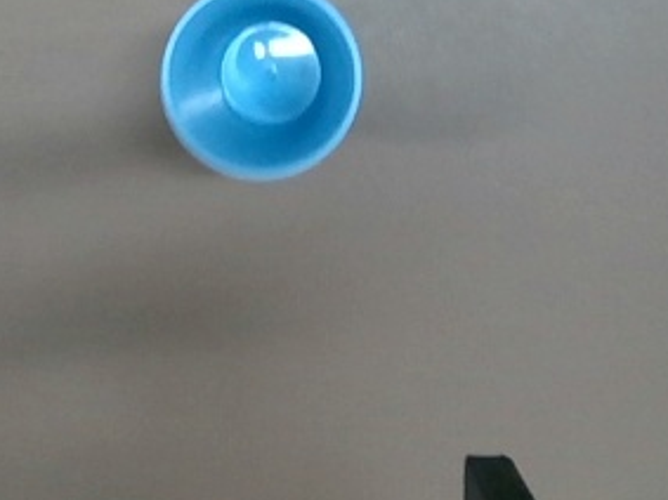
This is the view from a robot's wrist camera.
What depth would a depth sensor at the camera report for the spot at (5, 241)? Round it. Around 49 cm.
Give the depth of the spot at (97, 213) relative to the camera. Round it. Around 49 cm.
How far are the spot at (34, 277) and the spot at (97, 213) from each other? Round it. Around 5 cm.
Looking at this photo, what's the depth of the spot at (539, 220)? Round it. Around 50 cm.
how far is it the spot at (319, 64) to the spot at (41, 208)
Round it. Around 17 cm.
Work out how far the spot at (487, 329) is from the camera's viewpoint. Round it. Around 51 cm.
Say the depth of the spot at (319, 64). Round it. Around 45 cm.
